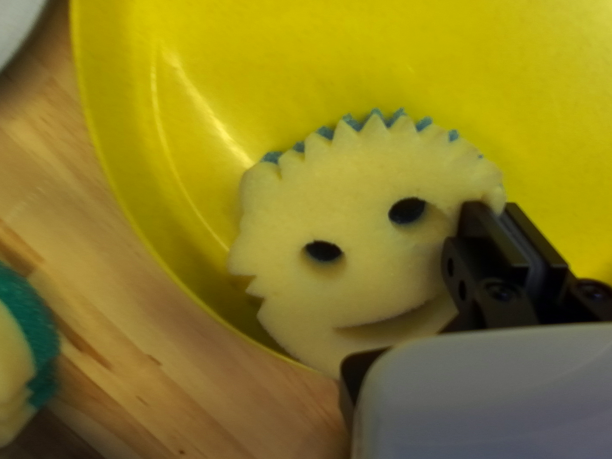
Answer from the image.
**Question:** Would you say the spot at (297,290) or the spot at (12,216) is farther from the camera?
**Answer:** spot at (12,216)

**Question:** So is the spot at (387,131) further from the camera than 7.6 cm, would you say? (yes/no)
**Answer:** yes

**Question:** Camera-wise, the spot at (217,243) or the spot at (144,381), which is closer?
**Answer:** spot at (217,243)

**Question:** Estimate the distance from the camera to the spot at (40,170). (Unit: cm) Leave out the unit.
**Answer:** 20.7

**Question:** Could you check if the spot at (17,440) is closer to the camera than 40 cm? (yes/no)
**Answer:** yes

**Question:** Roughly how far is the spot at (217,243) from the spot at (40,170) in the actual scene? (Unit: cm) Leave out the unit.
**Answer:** 8.8

